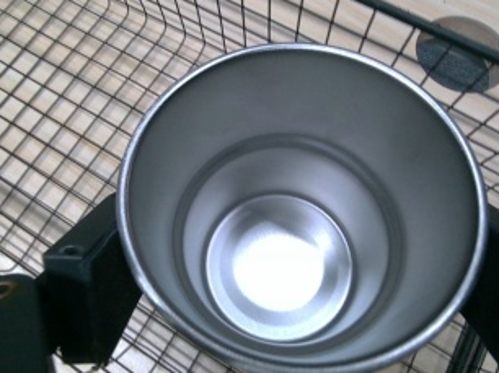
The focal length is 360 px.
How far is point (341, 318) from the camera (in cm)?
10.3
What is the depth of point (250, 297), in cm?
11.1
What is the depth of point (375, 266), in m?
0.097
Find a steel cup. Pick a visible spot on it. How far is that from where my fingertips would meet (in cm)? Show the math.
Where the fingertips would meet: pixel (282, 198), depth ≈ 11.2 cm
Steel cup: pixel (300, 202), depth ≈ 11.1 cm
Forward = object depth − fingertip depth = 11.1 − 11.2 = -0.1 cm
Right of the fingertips ≈ 0.6 cm
Down from the fingertips ≈ 0.1 cm
Straight-line distance = √(forward² + right² + down²) = √((-0.1)² + 0.6² + 0.1²) = 0.6 cm
